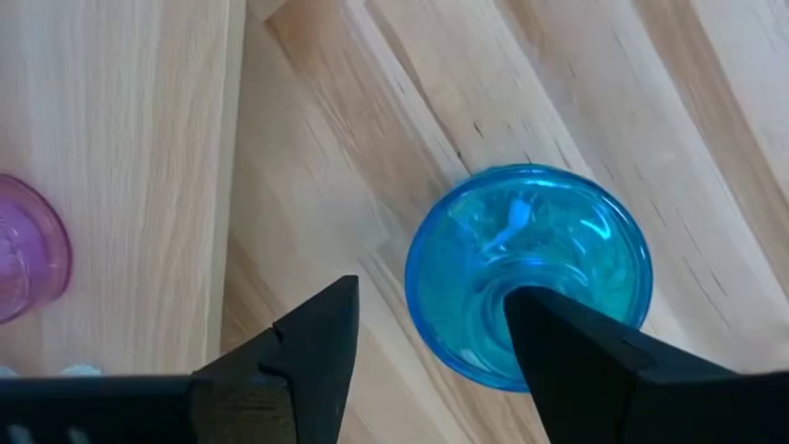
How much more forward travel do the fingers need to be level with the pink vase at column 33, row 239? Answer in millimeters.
The pink vase at column 33, row 239 is 53 millimeters ahead.
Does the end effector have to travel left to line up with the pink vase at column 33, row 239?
Yes.
